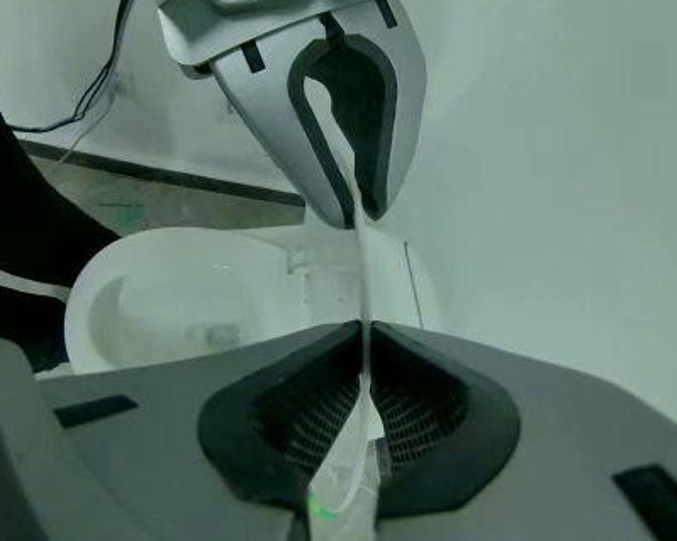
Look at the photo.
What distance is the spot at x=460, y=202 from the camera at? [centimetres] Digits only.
62.5

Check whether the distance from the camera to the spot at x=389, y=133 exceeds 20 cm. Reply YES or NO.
NO

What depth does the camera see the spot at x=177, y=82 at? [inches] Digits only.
19.5

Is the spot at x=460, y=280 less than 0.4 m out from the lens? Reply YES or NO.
NO

